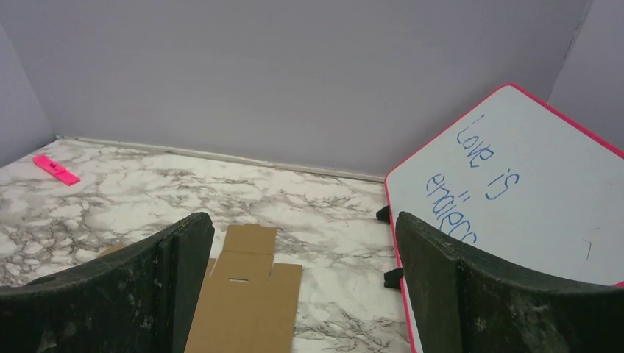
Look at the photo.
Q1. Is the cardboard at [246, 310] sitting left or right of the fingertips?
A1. Left, judging by the image.

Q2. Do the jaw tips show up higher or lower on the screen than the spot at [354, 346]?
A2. The jaw tips are higher in the picture.

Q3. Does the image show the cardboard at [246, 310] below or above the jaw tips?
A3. The cardboard at [246, 310] appears below the jaw tips in the image.

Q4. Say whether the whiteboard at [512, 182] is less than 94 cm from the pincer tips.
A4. yes

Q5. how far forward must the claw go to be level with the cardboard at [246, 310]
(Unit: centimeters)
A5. Approx. 6.3 cm.

